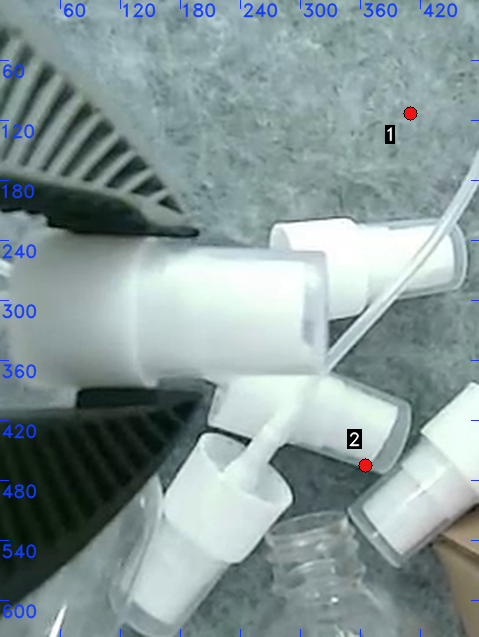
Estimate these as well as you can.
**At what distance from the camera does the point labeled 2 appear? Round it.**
approx. 17 centimetres

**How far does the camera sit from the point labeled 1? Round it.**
approx. 19 centimetres

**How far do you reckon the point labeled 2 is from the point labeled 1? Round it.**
approx. 8 centimetres

